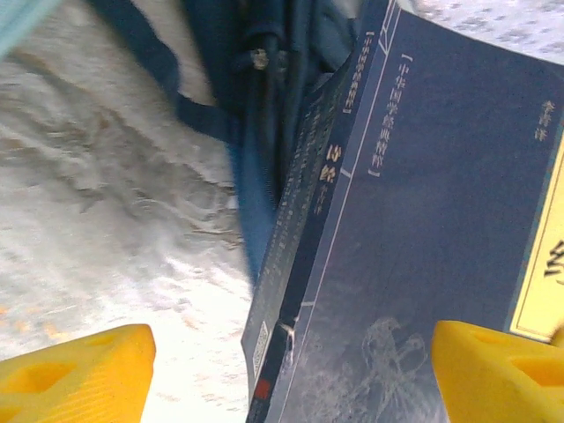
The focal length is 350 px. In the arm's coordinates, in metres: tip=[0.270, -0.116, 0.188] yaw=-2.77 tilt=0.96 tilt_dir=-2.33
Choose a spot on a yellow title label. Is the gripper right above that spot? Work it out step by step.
Yellow title label: at (539, 310)
Going straight down, the gripper lands at: (52, 255)
Offset right in the picture ≈ 0.096 m
Offset up in the picture ≈ -0.010 m
Picture right, in the arm's axes = (cos(yaw), sin(yaw)) = (cos(-2.77), sin(-2.77)) = (-0.932, -0.363)
Picture up, in the arm's axes = (-sin(yaw), cos(yaw)) = (0.363, -0.932)
Move = offset right × picture right + offset up × picture up = 0.096 × (-0.932, -0.363) + (-0.010) × (0.363, -0.932) = (-0.093, -0.026) m
New position = tip + move = (0.270, -0.116) + (-0.093, -0.026) = (0.177, -0.142) m
Length of the move = √((-0.093)² + (-0.026)²) = 0.097 m
Lined up (within 0.02 m)? 0.097 ≥ 0.02, so no
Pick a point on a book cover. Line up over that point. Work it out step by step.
Book cover: at (441, 228)
Going straight down, the gripper lands at: (52, 255)
Offset right in the picture ≈ 0.073 m
Offset up in the picture ≈ 0.024 m
Picture right, in the arm's axes = (cos(yaw), sin(yaw)) = (cos(-2.77), sin(-2.77)) = (-0.932, -0.363)
Picture up, in the arm's axes = (-sin(yaw), cos(yaw)) = (0.363, -0.932)
Move = offset right × picture right + offset up × picture up = 0.073 × (-0.932, -0.363) + 0.024 × (0.363, -0.932) = (-0.059, -0.049) m
New position = tip + move = (0.270, -0.116) + (-0.059, -0.049) = (0.211, -0.165) m
Length of the move = √((-0.059)² + (-0.049)²) = 0.077 m
Lined up before moving (within 0.02 m)? 0.077 ≥ 0.02, so no
